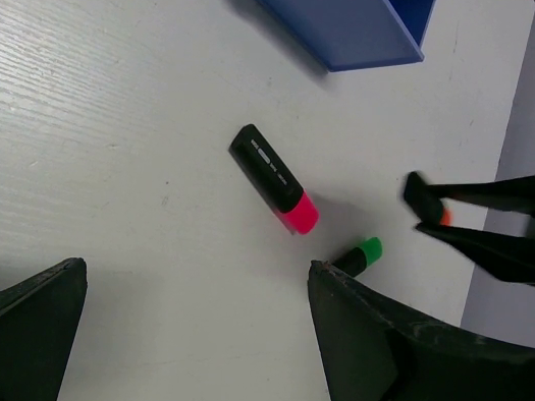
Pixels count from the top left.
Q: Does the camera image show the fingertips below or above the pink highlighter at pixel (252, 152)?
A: In the camera image, the fingertips are below the pink highlighter at pixel (252, 152).
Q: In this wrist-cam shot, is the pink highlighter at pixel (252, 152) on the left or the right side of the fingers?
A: Right for the pink highlighter at pixel (252, 152).
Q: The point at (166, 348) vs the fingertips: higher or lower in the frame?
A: In the frame, the point at (166, 348) appears lower than the fingertips.
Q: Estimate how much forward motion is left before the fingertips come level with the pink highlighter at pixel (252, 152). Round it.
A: Roughly 14 centimeters.
